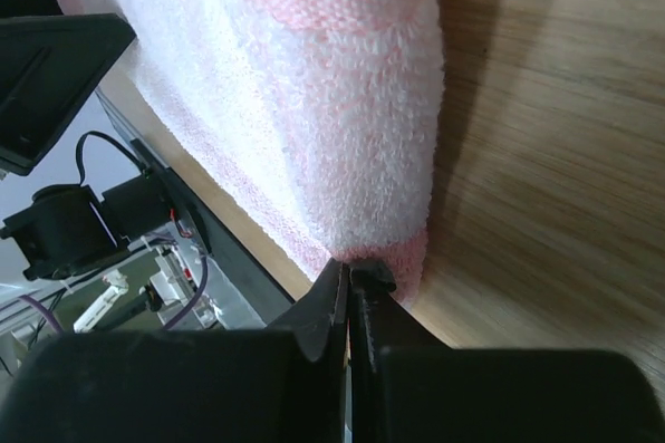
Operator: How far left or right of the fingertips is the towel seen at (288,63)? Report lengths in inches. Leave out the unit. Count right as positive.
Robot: -0.6
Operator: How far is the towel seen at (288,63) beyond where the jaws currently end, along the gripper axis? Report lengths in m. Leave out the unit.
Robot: 0.014
